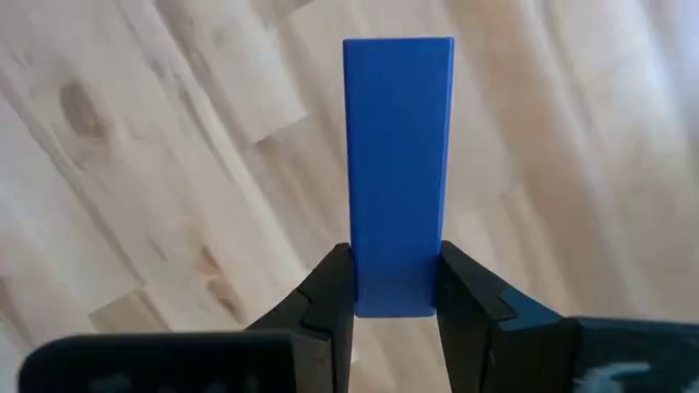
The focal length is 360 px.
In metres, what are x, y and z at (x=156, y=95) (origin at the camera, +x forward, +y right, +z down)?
(0.190, -0.108, -0.055)

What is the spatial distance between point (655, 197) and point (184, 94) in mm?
273

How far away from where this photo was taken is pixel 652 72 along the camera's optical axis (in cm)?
19.0

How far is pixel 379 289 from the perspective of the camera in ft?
0.304

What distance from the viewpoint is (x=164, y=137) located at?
19.4cm

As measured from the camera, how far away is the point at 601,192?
0.202 metres

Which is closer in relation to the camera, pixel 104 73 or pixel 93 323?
pixel 104 73

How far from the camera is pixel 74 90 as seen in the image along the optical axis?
18.9cm

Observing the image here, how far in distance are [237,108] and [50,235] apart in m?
0.133

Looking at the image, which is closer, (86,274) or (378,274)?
(378,274)

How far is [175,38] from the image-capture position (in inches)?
7.26

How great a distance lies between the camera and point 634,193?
0.665 feet

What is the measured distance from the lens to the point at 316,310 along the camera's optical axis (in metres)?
0.066

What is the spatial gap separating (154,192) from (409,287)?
169 millimetres

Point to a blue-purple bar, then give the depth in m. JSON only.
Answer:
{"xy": [398, 164], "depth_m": 0.083}

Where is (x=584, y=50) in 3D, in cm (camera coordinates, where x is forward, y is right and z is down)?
(18.7, 12.2, -7.9)

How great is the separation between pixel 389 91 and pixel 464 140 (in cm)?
13.0

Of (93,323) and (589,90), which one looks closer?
(589,90)
